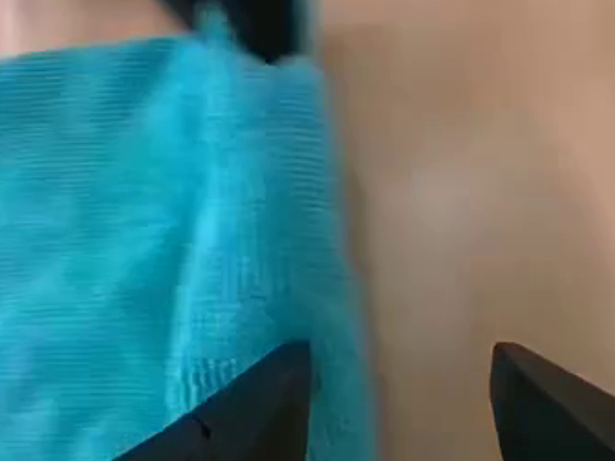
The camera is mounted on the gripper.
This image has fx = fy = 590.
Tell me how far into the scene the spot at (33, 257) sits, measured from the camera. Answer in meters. 0.162 m
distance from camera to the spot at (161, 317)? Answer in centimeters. 14.8 cm
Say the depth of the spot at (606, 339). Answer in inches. 5.0 in
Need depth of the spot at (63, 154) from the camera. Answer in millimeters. 166 mm
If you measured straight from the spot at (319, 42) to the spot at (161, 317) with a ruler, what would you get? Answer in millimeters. 85 mm
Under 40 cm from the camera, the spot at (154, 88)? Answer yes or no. yes
